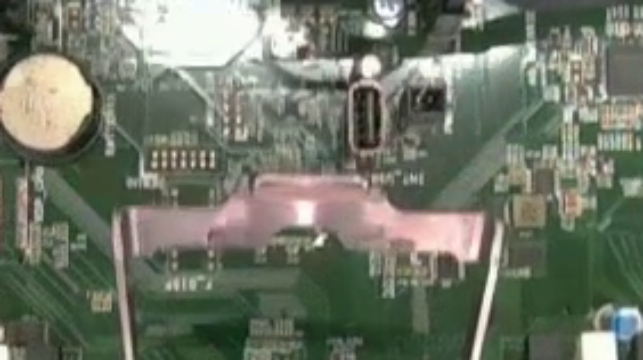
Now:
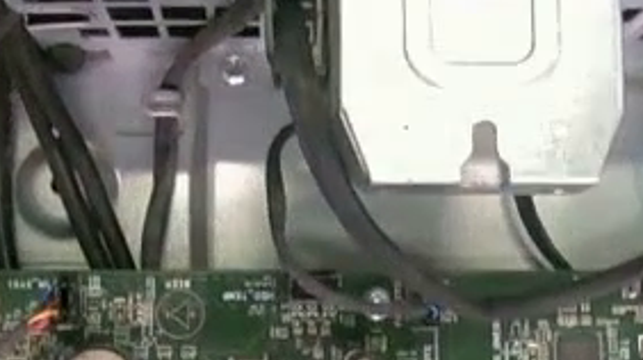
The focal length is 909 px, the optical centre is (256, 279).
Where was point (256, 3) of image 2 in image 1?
out of view
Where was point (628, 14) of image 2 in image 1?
out of view
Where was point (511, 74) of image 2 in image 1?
out of view
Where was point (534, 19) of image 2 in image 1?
out of view
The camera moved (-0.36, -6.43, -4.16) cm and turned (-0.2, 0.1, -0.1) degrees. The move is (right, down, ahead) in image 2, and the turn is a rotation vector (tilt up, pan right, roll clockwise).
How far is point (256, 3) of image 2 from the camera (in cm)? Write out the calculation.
Same point in image 1: out of view, so can't triangulate
Depth: about 20.6 cm
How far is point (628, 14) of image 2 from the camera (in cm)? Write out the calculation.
Same point in image 1: out of view, so can't triangulate
Depth: about 22.3 cm
